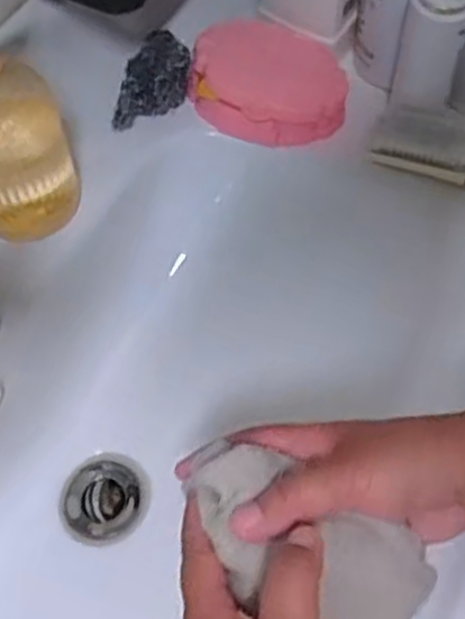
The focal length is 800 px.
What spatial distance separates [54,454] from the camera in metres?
0.632

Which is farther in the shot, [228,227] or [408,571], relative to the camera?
[228,227]

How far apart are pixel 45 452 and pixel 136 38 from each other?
343mm

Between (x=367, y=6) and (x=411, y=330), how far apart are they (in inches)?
10.11

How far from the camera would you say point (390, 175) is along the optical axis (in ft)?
2.053

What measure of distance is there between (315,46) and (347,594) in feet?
1.371

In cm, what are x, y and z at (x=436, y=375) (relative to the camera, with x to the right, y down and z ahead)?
(16.6, 5.3, 64.6)

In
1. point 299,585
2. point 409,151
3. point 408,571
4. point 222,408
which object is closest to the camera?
point 299,585

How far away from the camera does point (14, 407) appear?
0.621 meters

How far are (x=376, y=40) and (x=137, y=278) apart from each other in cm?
26.6

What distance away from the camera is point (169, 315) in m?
0.644

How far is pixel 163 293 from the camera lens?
25.16 inches

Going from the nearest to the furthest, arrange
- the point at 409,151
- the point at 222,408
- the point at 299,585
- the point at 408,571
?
the point at 299,585, the point at 408,571, the point at 409,151, the point at 222,408

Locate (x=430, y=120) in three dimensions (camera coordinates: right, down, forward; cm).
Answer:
(15.1, -14.5, 60.3)

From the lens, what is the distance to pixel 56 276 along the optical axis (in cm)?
61.7

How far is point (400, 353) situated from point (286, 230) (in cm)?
13.8

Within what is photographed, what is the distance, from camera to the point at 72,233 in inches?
23.96

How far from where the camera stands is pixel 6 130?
52.4 centimetres

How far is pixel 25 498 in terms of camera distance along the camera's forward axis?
0.618m

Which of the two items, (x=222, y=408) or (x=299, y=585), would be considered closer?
(x=299, y=585)

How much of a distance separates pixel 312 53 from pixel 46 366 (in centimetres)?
31.9

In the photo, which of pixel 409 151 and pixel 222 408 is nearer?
pixel 409 151

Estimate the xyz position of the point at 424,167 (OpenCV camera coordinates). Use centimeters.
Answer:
(14.6, -10.9, 60.4)
